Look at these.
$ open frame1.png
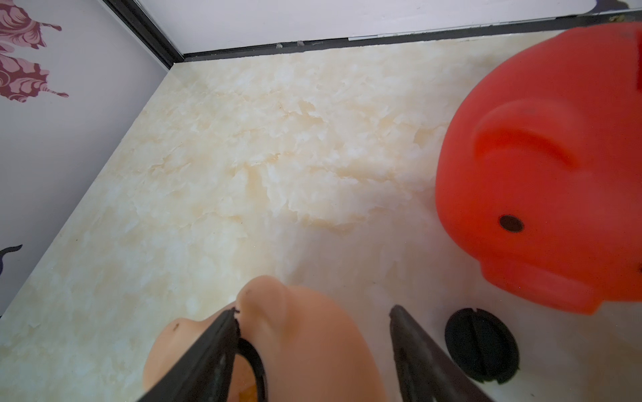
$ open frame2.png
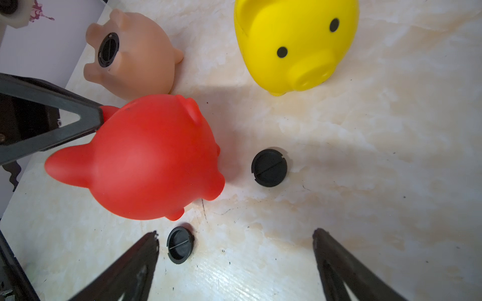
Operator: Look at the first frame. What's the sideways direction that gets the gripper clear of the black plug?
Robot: Left.
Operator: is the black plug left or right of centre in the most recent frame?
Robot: Left.
